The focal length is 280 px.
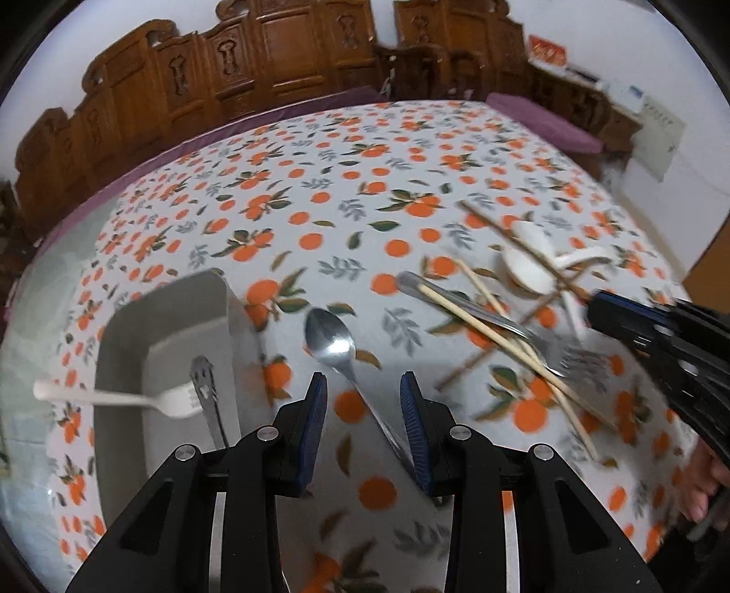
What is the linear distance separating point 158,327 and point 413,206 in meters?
0.259

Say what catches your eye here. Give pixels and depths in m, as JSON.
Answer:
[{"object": "grey tray", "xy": [137, 338], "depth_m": 0.175}, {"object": "table", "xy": [365, 151], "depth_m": 0.339}, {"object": "shiny steel spoon", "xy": [331, 338], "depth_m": 0.189}, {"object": "steel fork", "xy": [503, 323], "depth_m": 0.182}]

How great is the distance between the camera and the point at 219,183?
0.328m

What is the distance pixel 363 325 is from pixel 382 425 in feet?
0.232

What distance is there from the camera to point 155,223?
0.301 meters

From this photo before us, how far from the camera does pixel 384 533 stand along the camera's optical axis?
123 millimetres

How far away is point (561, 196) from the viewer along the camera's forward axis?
0.915 feet

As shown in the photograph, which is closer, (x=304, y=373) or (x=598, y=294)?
(x=598, y=294)

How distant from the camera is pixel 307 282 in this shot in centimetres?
22.0

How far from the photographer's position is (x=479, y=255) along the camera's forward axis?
22.6 centimetres

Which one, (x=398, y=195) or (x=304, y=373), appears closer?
(x=304, y=373)

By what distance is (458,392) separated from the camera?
0.167 m

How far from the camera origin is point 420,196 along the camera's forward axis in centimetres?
27.4

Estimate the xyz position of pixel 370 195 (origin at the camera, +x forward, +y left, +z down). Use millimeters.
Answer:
(278, -7, -120)

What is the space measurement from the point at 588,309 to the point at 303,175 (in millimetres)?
322

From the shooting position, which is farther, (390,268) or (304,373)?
(390,268)

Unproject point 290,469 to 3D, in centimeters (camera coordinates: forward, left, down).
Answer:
(6.8, 2.1, 4.4)

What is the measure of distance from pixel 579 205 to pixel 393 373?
33.6 centimetres
